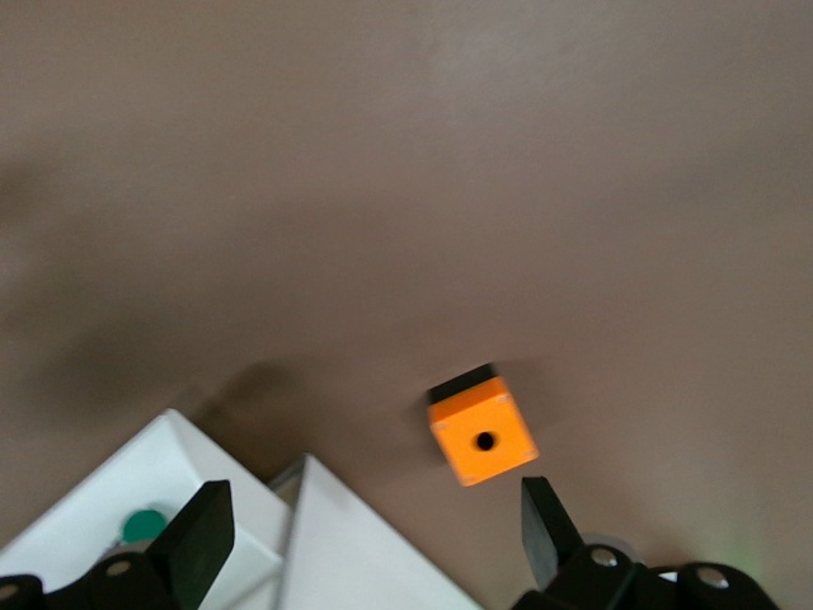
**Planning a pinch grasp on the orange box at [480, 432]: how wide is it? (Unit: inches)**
About 3.0 inches

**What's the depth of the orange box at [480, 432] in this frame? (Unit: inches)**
About 18.1 inches

